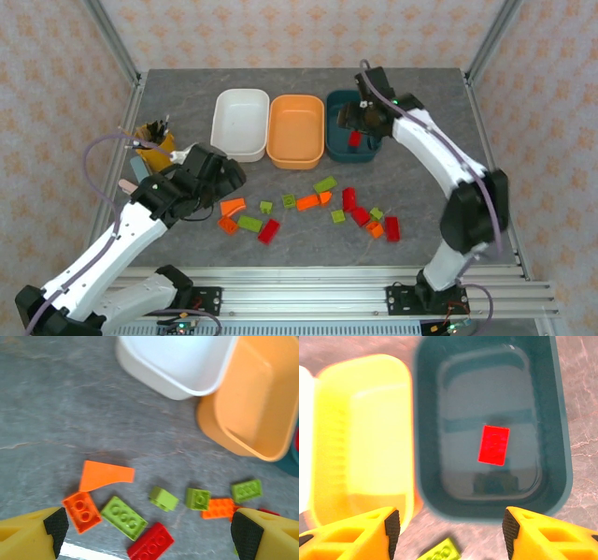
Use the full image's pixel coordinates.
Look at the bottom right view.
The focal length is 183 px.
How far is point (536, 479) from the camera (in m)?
0.235
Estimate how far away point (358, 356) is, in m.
0.338
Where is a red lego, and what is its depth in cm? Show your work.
Pixel: (494, 444)
Edge pixels: (490, 463), (497, 426)
Apparent size = sqrt((497 - 490)**2 + (463 - 426)**2) = 38 px
True size ~ 4.8 cm
Depth = focal length * true size / apparent size = 183 * 4.8 / 38 = 23.1 cm
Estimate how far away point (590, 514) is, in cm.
22.0
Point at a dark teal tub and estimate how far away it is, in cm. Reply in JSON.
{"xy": [423, 429], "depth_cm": 23.1}
